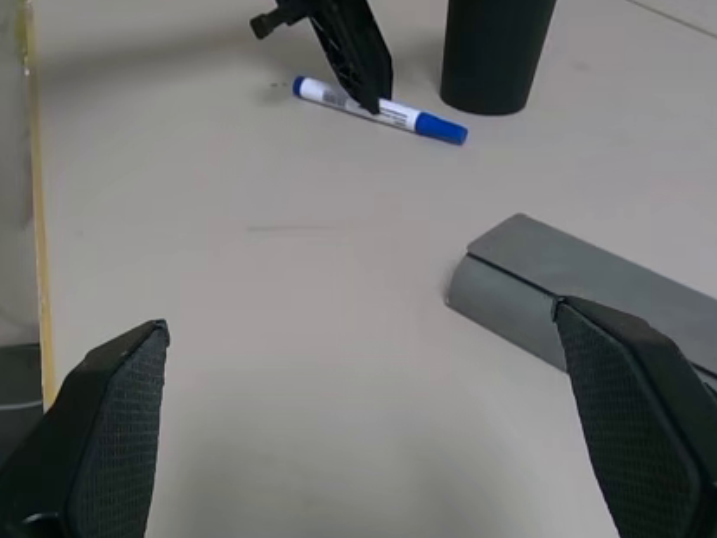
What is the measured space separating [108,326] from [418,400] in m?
0.13

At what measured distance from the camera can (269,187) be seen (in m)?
0.37

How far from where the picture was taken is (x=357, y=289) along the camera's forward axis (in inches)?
12.20

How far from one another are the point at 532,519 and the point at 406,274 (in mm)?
129

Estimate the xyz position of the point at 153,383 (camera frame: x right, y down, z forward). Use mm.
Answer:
(-36, 20, 118)

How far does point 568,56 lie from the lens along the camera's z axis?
56.5cm

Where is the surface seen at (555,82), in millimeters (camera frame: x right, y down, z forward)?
(144, -138, 519)

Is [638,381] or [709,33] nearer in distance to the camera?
[638,381]

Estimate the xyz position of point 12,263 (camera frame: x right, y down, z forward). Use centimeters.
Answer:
(-59.9, -1.0, 114.2)

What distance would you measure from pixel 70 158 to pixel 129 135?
4.0cm

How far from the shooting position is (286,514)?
217 mm

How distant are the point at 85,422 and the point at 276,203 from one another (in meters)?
0.27

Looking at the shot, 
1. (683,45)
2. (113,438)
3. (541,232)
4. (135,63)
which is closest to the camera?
(113,438)

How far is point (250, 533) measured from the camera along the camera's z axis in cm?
21.0

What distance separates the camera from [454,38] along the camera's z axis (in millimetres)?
447

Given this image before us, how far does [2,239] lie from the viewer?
1114 millimetres

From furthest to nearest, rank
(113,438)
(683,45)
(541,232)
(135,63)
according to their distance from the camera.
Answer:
(683,45), (135,63), (541,232), (113,438)

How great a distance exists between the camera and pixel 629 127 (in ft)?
1.54

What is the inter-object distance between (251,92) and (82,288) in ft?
0.72

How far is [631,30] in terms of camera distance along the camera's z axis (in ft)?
2.08

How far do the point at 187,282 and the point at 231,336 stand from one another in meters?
0.04

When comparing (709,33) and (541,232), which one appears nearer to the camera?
(541,232)

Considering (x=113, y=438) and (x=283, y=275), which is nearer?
(x=113, y=438)
